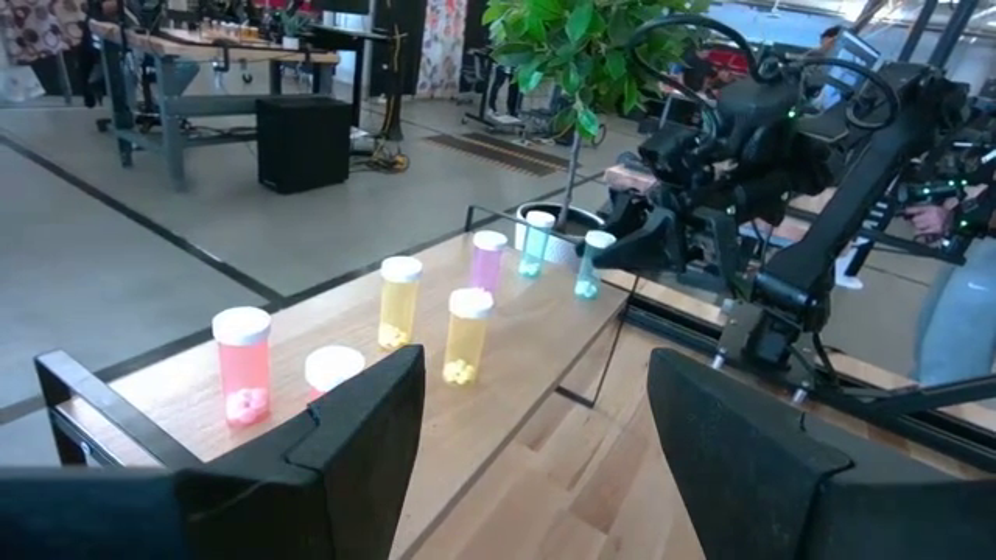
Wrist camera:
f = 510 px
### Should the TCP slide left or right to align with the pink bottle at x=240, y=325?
left

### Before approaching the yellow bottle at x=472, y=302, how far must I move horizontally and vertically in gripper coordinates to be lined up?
left 2.9 cm; down 6.1 cm

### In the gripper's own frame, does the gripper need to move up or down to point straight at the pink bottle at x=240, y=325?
down

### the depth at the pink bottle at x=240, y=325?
24.7 cm

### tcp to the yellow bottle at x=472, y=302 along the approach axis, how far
19.1 cm

